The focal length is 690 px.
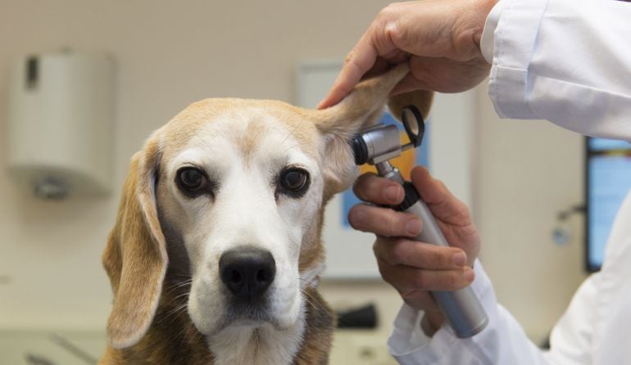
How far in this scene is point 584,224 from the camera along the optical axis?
2.42m

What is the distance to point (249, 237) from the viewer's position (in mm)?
806

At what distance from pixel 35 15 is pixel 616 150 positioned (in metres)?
2.30

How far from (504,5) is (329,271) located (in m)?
1.85

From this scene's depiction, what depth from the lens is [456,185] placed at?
8.30ft

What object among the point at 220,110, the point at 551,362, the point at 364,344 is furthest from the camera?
the point at 364,344

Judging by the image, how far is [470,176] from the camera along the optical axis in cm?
254

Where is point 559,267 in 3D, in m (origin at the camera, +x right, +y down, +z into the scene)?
(0.89, 0.31, 2.53)

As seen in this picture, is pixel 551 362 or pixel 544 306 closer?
pixel 551 362

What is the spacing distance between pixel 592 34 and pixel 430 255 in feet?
1.23

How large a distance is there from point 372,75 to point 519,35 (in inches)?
10.4

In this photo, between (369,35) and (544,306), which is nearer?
(369,35)

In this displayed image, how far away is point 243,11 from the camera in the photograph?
2.72 m

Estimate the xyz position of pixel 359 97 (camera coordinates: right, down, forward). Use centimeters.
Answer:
(6, -13, 102)

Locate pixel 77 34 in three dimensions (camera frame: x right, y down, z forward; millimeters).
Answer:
(-970, -603, 2826)

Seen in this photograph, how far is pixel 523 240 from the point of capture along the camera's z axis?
8.36ft

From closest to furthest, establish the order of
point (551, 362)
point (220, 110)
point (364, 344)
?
1. point (220, 110)
2. point (551, 362)
3. point (364, 344)

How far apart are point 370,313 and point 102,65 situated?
140cm

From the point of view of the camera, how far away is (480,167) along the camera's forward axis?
257 cm

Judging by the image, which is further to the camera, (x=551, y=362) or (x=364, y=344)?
(x=364, y=344)

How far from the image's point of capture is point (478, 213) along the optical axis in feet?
8.41

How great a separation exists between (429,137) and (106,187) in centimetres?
127

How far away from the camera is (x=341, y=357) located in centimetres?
238
